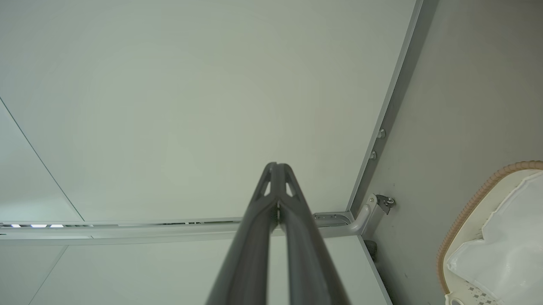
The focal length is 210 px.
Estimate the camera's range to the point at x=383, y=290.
Approx. 67.5 centimetres.

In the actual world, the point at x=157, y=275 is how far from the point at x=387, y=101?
Approx. 93.6 centimetres.

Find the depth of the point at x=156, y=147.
Approx. 68.5 centimetres.

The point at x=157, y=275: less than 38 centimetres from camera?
No.

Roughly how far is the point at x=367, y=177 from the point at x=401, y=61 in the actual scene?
Approx. 49.5 centimetres.

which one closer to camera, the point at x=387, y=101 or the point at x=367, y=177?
The point at x=387, y=101.

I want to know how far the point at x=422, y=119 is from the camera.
Approx. 61.1 centimetres.

